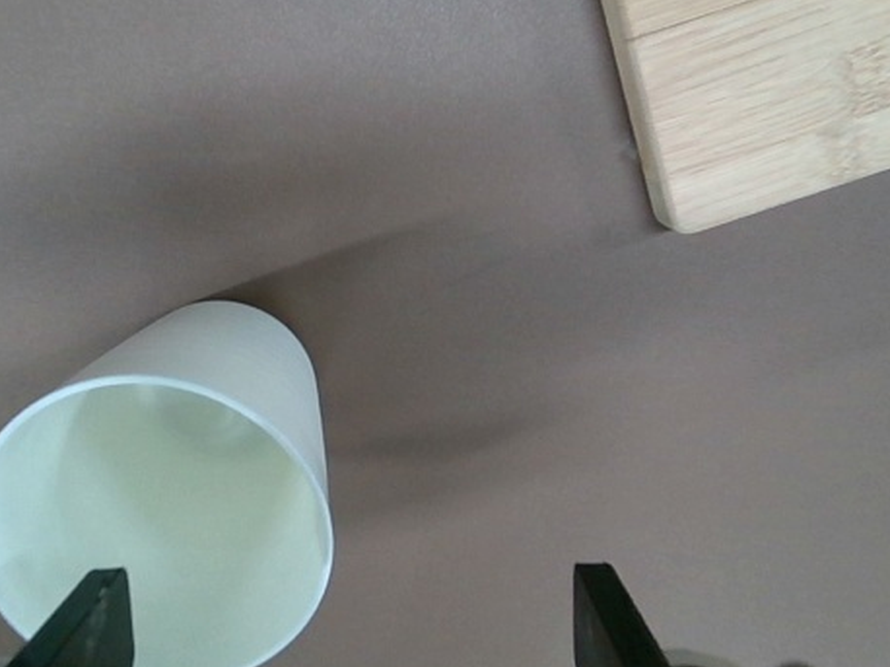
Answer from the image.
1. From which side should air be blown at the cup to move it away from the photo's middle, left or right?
right
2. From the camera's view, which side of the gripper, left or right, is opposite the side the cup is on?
right
